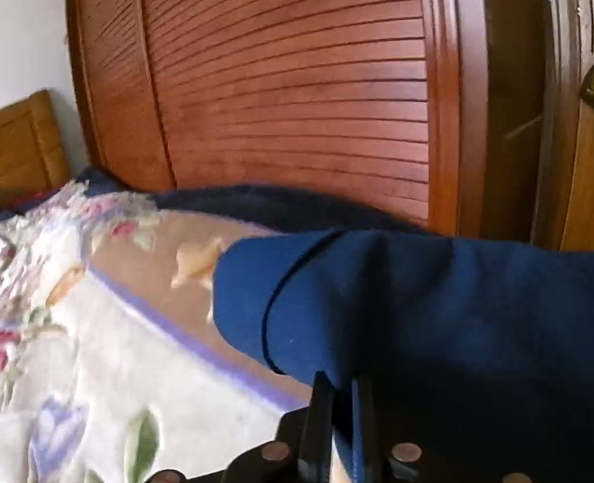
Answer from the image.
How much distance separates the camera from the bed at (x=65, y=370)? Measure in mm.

300 mm

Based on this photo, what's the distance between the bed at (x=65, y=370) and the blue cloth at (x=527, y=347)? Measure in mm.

396 mm

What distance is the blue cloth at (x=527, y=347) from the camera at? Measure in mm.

121 mm

